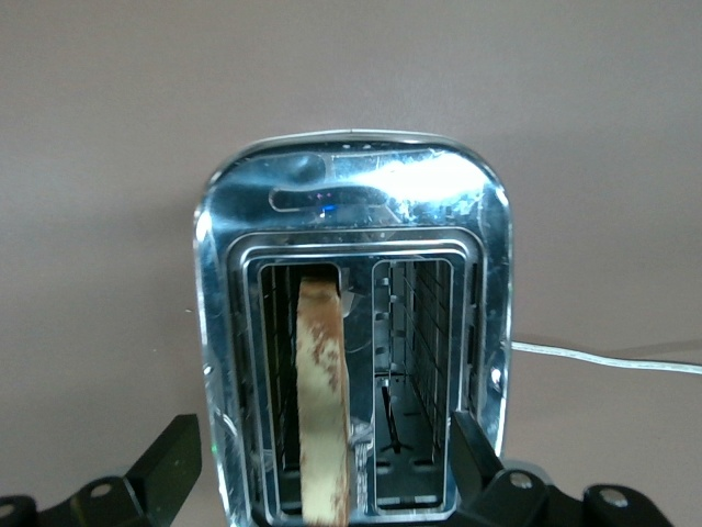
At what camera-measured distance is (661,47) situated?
34.3 cm

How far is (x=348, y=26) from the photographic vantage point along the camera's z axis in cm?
33.3

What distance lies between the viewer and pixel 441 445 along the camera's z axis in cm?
23.3

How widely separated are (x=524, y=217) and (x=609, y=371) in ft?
0.580

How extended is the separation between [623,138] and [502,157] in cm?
10.5

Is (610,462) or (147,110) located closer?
(147,110)

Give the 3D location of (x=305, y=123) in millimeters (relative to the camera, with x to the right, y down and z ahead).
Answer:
(-40, -117, 349)

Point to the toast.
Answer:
[323,395]

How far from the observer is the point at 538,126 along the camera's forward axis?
0.354 meters

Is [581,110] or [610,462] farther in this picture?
[610,462]

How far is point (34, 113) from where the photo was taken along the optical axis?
34.1 centimetres

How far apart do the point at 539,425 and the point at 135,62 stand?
487 millimetres

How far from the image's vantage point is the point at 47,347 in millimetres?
386

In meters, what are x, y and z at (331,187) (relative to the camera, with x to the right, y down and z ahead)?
(-0.009, -0.034, 0.183)

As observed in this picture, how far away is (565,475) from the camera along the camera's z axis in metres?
0.431

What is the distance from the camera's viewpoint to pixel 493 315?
0.203 m

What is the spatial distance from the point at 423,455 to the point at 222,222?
17.9cm

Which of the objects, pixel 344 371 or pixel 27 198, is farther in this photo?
pixel 27 198
